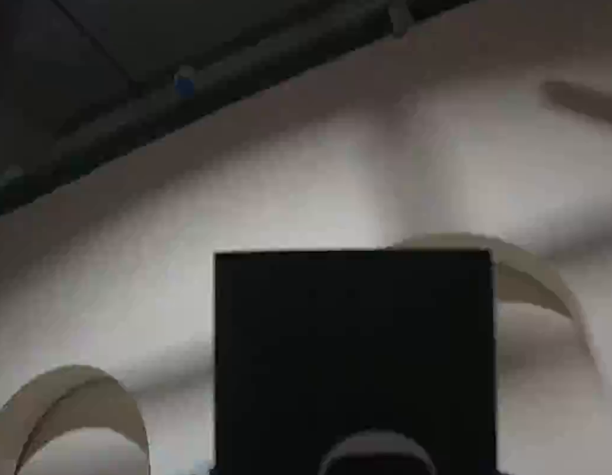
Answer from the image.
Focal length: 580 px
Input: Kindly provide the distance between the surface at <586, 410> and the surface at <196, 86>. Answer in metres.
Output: Straight-line distance, the surface at <586, 410> to the surface at <196, 86>: 1.73 m.
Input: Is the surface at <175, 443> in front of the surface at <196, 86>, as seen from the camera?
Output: yep
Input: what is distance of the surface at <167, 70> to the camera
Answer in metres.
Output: The camera is separated from the surface at <167, 70> by 4.18 m.
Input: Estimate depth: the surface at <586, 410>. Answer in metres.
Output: The camera is separated from the surface at <586, 410> by 1.38 m.
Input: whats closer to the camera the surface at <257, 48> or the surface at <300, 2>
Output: Between the surface at <257, 48> and the surface at <300, 2>, the one that comes first in depth is the surface at <257, 48>.
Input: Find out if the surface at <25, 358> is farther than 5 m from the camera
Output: nope
